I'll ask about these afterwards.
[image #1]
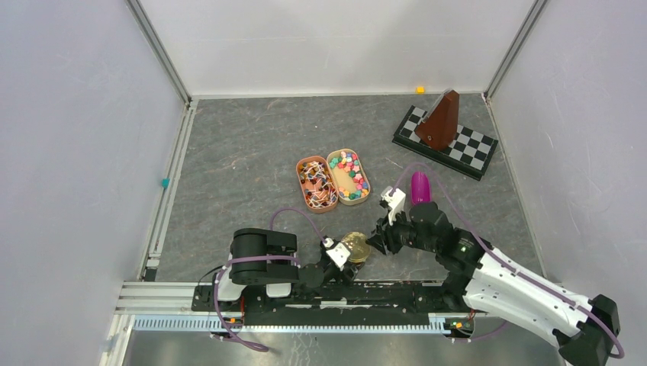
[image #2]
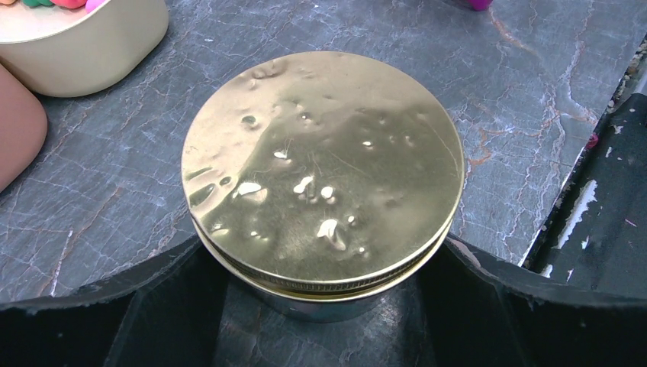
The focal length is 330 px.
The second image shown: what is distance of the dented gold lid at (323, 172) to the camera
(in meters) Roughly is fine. 0.09 meters.
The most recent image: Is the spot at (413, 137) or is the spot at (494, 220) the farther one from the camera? The spot at (494, 220).
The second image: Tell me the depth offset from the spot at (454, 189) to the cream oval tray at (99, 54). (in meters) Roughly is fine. 0.09 meters.
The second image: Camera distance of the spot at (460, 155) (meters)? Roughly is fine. 0.09 meters.
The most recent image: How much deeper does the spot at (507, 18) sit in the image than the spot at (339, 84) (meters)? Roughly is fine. 0.12 meters.
